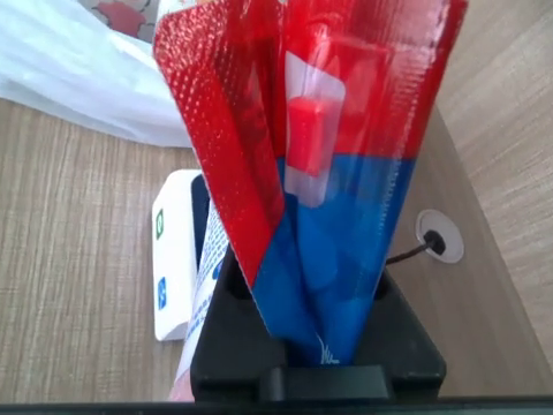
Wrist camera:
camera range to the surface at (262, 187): 0.061 metres
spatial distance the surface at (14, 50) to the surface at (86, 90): 0.049 metres
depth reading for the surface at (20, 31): 0.224 metres
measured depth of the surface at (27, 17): 0.217 metres
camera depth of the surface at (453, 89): 0.447 metres
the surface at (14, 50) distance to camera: 0.234 metres
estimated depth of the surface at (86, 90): 0.254 metres
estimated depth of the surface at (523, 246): 0.369 metres
